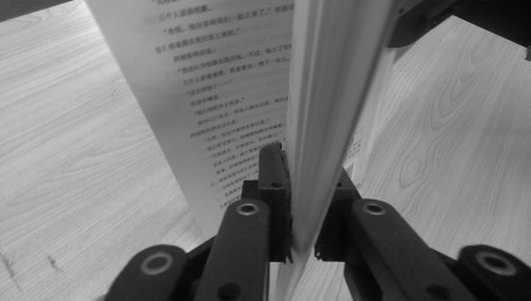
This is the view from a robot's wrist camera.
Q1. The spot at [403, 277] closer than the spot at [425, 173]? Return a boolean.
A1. True

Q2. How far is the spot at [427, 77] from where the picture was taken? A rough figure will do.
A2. 362 mm.

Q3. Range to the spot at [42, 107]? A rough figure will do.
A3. 261 mm.

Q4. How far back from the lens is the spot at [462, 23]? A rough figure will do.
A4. 458 mm.

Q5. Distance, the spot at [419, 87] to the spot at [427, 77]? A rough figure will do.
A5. 29 mm.

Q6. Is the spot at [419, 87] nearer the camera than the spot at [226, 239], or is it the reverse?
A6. The spot at [226, 239].

